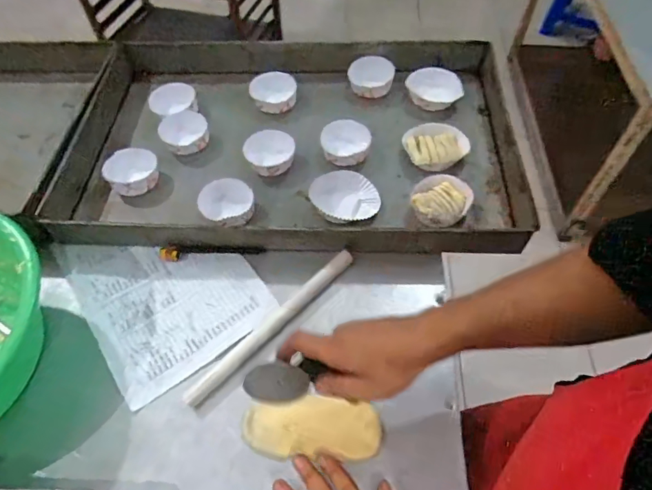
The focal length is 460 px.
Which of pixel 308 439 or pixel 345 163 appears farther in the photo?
pixel 345 163

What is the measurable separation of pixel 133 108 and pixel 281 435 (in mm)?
560

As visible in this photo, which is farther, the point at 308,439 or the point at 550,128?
the point at 550,128

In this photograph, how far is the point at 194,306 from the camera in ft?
1.961

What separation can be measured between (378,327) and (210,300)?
0.254m

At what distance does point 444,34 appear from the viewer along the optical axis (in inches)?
101.73

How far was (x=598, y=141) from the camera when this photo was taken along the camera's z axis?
1680mm

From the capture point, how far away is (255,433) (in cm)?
50.6

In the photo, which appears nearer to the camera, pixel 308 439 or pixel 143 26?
pixel 308 439

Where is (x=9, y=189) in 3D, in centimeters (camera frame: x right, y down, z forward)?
(-49.5, -8.7, 72.6)

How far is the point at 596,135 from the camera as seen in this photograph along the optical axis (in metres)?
1.677

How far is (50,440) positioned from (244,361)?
0.743 feet

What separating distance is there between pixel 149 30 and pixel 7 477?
211.5cm

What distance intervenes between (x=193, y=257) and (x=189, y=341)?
12.0 centimetres

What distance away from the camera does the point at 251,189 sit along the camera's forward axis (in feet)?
2.265

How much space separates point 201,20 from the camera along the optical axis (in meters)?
2.117

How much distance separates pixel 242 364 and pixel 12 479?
0.838ft

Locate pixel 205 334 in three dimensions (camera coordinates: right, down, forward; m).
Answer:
(-0.150, 0.111, 0.577)

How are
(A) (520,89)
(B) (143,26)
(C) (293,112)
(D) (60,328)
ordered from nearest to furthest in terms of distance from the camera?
1. (D) (60,328)
2. (C) (293,112)
3. (A) (520,89)
4. (B) (143,26)

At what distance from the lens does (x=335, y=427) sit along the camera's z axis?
19.76 inches

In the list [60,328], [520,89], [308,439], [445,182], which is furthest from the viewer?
[520,89]

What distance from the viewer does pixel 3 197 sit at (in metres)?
0.717

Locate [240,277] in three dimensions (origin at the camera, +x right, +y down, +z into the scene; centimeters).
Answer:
(-11.3, 4.3, 61.6)
